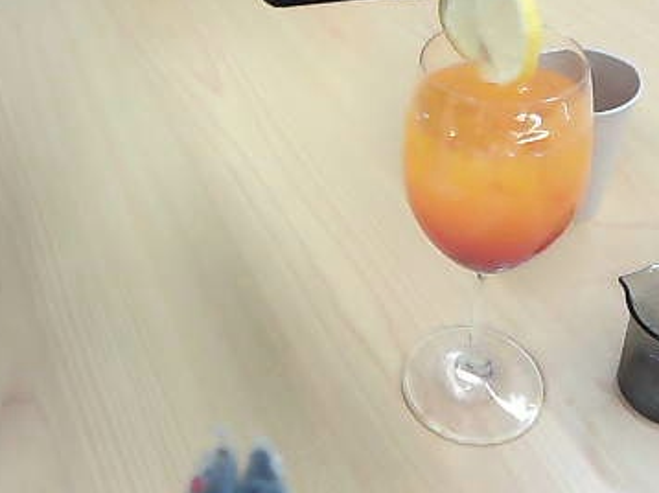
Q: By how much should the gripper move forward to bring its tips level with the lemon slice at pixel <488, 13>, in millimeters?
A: 258 mm.
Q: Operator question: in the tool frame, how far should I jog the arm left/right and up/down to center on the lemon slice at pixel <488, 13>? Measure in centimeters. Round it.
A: Right by 7 cm; down by 5 cm.
